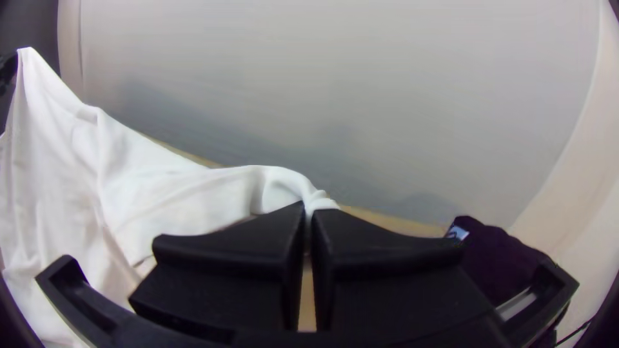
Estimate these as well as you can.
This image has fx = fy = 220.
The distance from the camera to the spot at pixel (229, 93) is 46.6 centimetres.
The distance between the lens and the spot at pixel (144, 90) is 51.3 centimetres.
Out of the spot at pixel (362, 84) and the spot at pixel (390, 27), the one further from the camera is the spot at pixel (362, 84).
